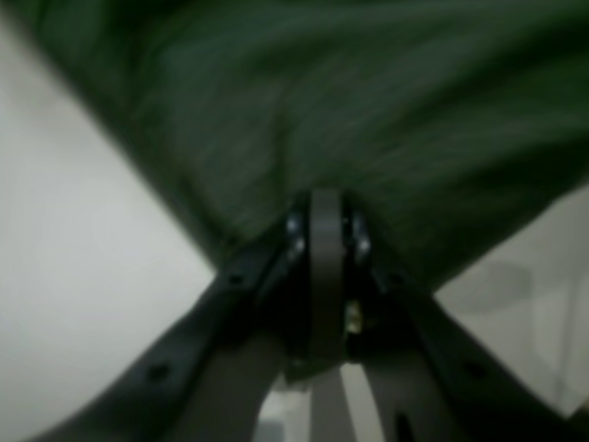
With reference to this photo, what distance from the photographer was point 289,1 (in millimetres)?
161

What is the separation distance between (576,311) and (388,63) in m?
0.117

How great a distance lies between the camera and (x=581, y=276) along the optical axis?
5.64 inches

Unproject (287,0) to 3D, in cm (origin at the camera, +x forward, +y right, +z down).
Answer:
(16.1, -0.2, -8.6)

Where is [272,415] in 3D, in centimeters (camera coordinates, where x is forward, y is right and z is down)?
(12.9, -0.7, 6.3)

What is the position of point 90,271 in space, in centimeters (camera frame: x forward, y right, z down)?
(13.3, -6.5, 1.6)

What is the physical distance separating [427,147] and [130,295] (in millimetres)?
112

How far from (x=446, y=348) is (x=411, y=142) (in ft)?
0.312

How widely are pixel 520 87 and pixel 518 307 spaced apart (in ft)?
0.268

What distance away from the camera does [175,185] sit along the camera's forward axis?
136 millimetres

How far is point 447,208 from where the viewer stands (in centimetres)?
13.6

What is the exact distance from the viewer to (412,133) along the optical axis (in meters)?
0.145

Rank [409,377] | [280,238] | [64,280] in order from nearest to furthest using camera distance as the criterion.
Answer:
[409,377], [280,238], [64,280]

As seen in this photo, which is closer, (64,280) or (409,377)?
(409,377)

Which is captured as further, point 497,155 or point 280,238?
point 497,155

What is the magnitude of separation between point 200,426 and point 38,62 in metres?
0.139

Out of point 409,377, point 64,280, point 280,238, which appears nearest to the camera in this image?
point 409,377

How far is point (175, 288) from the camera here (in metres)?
0.134

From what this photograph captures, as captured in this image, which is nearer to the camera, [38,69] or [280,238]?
[280,238]

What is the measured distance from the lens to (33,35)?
145mm

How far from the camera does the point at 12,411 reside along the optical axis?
0.412 feet

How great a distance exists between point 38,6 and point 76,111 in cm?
3.9

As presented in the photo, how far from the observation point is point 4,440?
12.4cm
